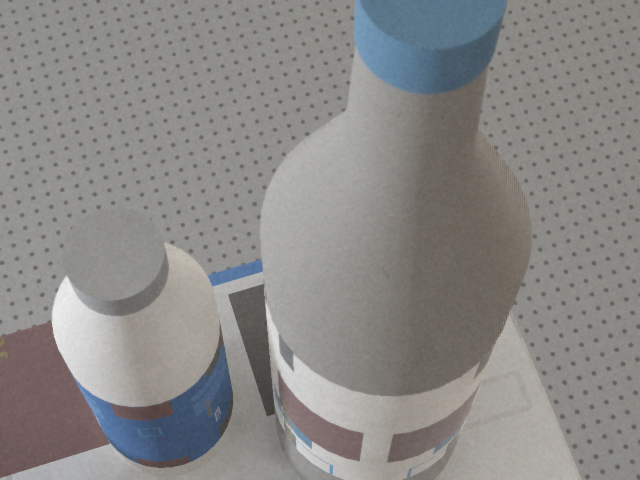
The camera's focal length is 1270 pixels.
Pixel [414, 247] closer than pixel [14, 467]? Reply YES or NO.
=> YES
Camera-to-bottle at [393, 251] range? Give it in millimeters. Just the number.
=> 314
Between pixel [126, 320] and pixel [466, 106], which is further from where the shot was taken?
=> pixel [126, 320]
